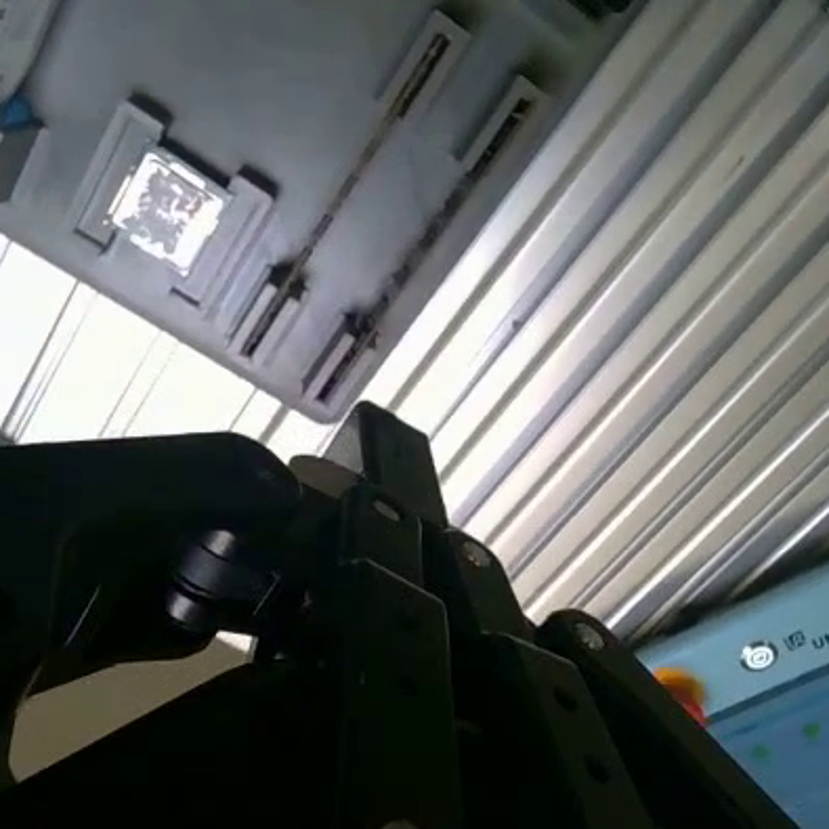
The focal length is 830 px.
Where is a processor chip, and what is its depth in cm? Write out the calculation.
Position in the image: (166, 210)
Edge pixels: (125, 182), (208, 236)
Apparent span = sqrt((208 - 125)^2 + (236 - 182)^2) = 99 px
Real span ≈ 3.6 cm
Depth = focal length * real span / apparent span = 830 * 3.6 / 99 = 30.2 cm
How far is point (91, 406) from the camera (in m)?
0.374
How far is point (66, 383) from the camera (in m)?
0.369
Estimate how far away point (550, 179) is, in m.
0.327
